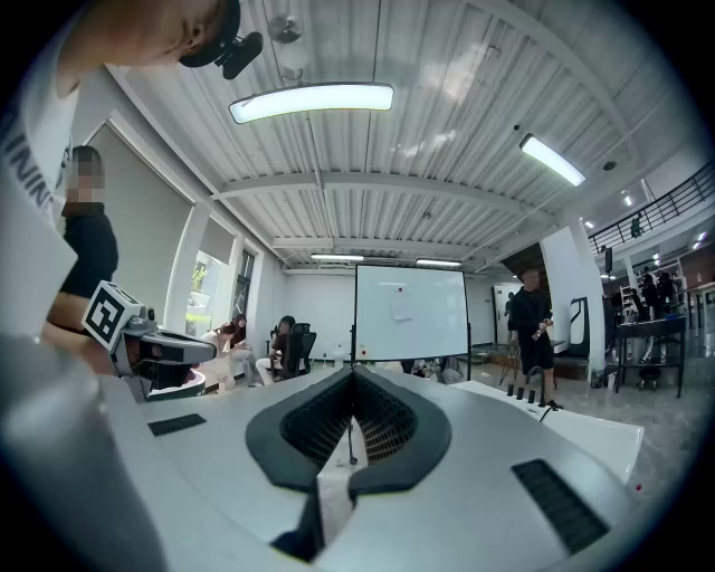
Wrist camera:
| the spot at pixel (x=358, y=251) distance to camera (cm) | 431 |
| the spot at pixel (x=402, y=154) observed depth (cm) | 159 |
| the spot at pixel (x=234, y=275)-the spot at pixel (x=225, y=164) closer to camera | spot at pixel (x=225, y=164) |
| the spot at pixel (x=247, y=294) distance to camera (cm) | 333 |
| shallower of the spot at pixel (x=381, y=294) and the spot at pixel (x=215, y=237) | spot at pixel (x=381, y=294) |
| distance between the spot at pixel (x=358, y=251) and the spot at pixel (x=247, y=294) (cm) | 281 |
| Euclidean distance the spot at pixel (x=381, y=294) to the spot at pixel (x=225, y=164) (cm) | 248 |
